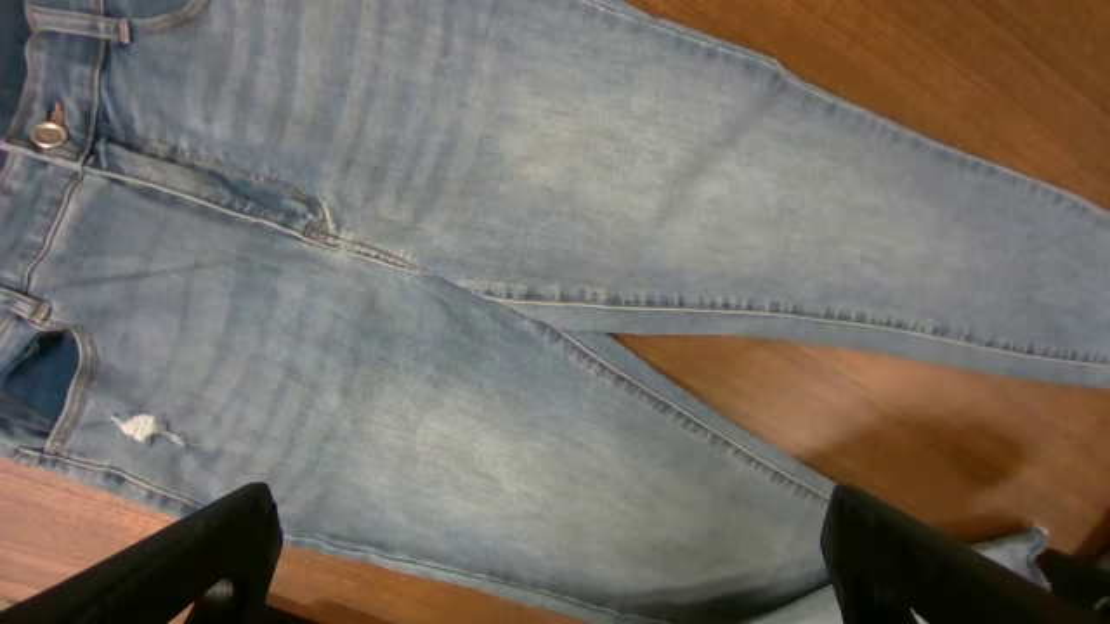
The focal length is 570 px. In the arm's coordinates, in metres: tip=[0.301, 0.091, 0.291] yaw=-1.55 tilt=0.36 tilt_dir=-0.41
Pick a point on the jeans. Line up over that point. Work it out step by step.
Jeans: at (372, 193)
Where the gripper would land: (489, 304)
Gap right in the picture ≈ -0.076 m
Gap up in the picture ≈ 0.076 m
Picture right, in the arm's axes = (cos(yaw), sin(yaw)) = (cos(-1.55), sin(-1.55)) = (0.021, -1.000)
Picture up, in the arm's axes = (-sin(yaw), cos(yaw)) = (1.000, 0.021)
Move = gap right * picture right + gap up * picture up = -0.076 * (0.021, -1.000) + 0.076 * (1.000, 0.021) = (0.074, 0.078) m
New position = tip + move = (0.301, 0.091) + (0.074, 0.078) = (0.375, 0.169) m
Distance to move = sqrt(0.074^2 + 0.078^2) = 0.108 m
Lined up before the move (within 0.02 m)? 0.108 >= 0.02, so no
